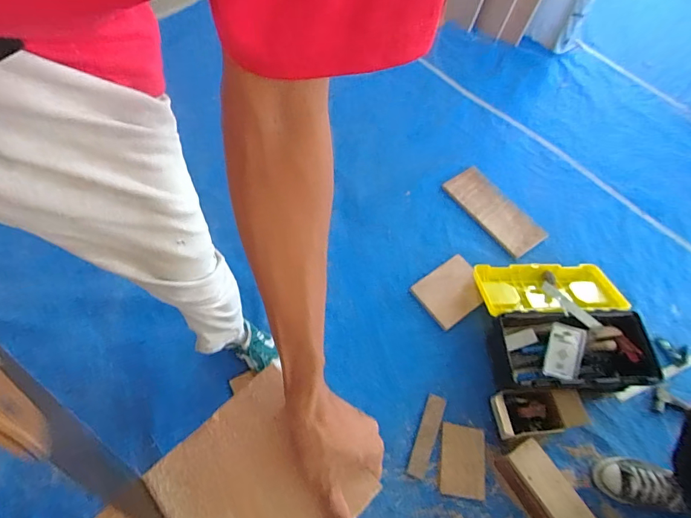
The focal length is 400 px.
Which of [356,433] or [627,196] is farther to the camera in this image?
[627,196]

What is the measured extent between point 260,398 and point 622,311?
125.8 centimetres

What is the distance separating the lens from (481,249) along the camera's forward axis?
1382mm

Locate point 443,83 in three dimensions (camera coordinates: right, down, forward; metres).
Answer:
(0.466, -0.832, 1.895)

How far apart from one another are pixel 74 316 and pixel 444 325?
1.081m

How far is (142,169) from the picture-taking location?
0.424m

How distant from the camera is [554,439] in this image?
1158 mm

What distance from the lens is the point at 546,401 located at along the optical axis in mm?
1116

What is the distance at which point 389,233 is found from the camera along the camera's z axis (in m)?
1.451

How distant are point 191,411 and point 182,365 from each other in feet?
0.422

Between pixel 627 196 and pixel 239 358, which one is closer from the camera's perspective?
pixel 239 358

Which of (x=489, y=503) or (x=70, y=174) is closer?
(x=70, y=174)

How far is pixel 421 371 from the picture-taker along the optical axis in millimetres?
1201

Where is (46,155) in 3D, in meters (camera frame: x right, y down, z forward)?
(-0.260, -0.090, 0.348)

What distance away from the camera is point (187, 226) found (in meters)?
0.516

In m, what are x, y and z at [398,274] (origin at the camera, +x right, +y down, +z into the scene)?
(0.181, 0.055, 1.361)

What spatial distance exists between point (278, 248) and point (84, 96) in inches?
8.58

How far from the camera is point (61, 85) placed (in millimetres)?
322

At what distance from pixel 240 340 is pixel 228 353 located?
0.358 feet

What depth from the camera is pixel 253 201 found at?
295mm

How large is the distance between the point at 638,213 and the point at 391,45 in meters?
1.693

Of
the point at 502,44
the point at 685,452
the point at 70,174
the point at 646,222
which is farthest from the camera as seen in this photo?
the point at 502,44

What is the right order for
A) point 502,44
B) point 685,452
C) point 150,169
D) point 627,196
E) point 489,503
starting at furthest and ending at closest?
point 502,44
point 627,196
point 685,452
point 489,503
point 150,169
